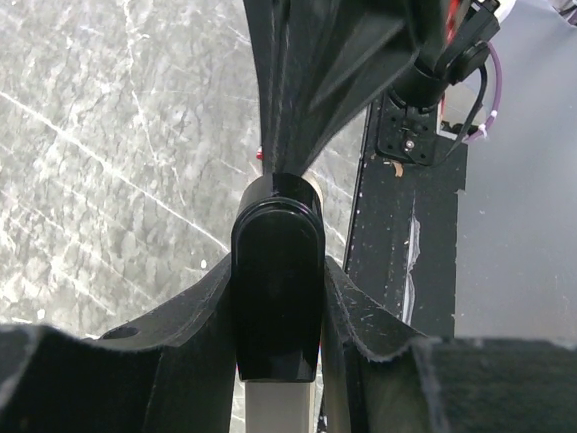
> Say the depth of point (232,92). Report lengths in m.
It's roughly 0.455 meters from the lens.
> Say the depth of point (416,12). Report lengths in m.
It's roughly 0.137 meters from the lens.
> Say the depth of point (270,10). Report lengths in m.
It's roughly 0.125 meters from the lens.
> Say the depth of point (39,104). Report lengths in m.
It's roughly 0.414 meters from the lens.
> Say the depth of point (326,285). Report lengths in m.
It's roughly 0.116 meters from the lens.
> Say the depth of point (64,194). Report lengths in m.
It's roughly 0.382 meters from the lens.
